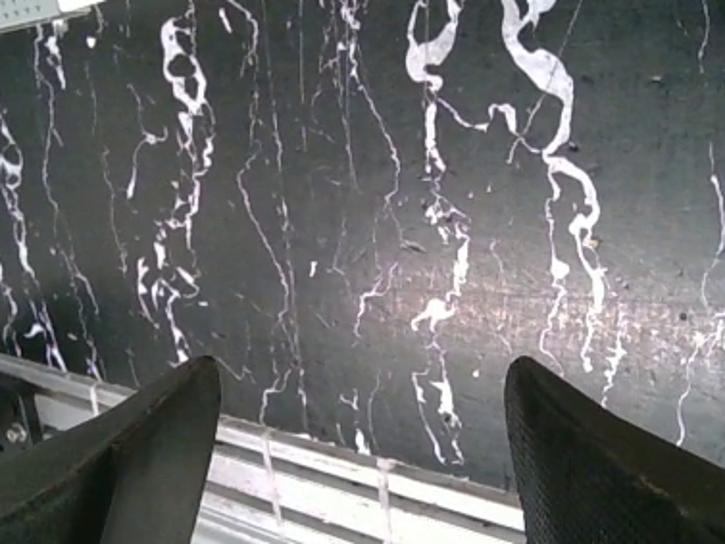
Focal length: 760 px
1. Compute the depth of the point at column 297, row 473 in camera coordinates.
38.8 cm
2. From the camera, how far is the point at column 491, row 177?
28.0 cm
3. What's the distance to the point at column 158, row 172 from the camera position?
37.7 cm
4. For this image, determine the depth of the point at column 195, row 141.
35.7 cm
5. How far away from the viewer does the point at column 308, row 321 sit?
35.2 cm
6. Need the closer of the point at column 675, row 469 and the point at column 347, row 43 to the camera.
the point at column 675, row 469
7. So how far is the point at column 308, row 321 from the point at column 195, row 141?
10.1 cm
